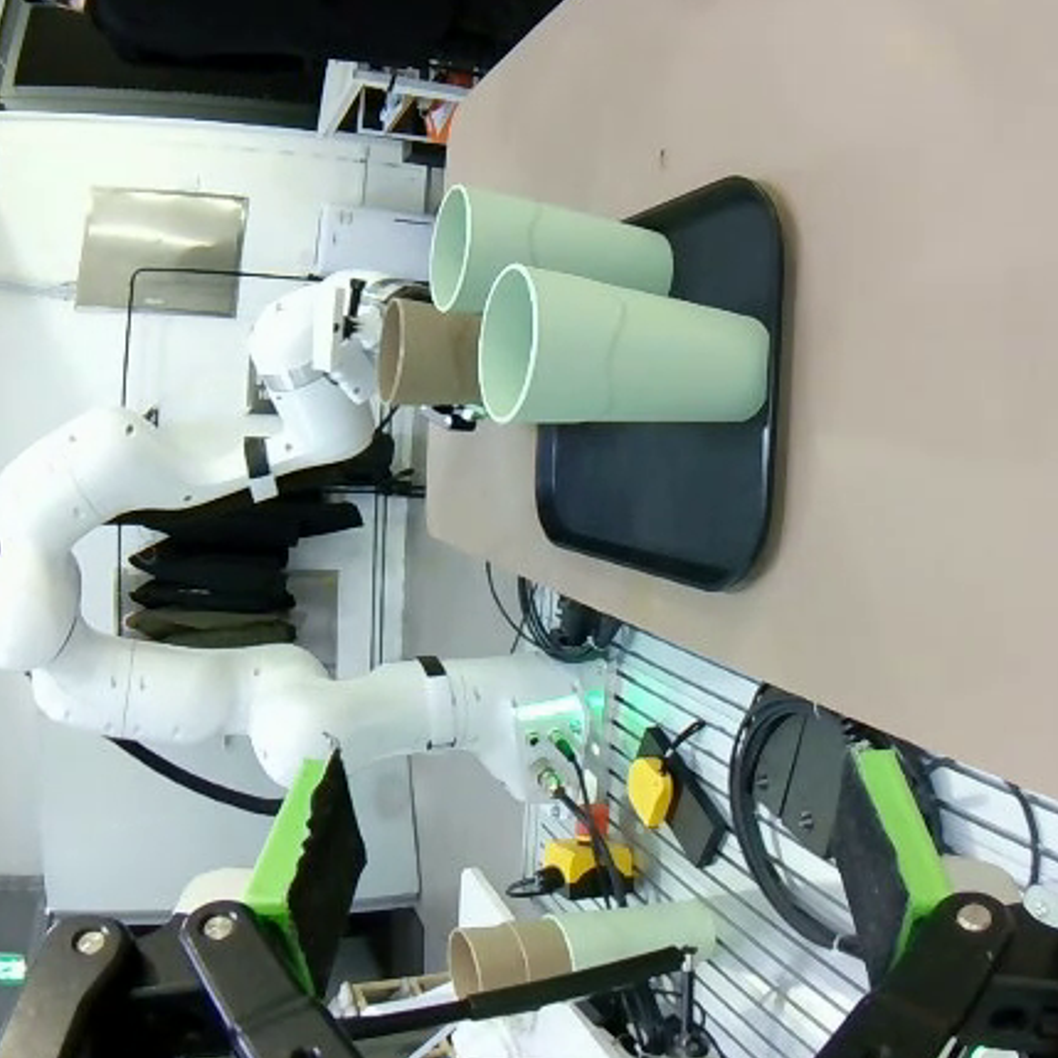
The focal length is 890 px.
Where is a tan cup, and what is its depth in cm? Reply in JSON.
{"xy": [430, 348], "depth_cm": 66.3}
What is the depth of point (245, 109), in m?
3.882
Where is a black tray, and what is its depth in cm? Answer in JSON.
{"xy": [664, 499], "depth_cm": 63.3}
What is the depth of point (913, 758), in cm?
59.8
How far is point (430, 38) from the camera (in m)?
2.211
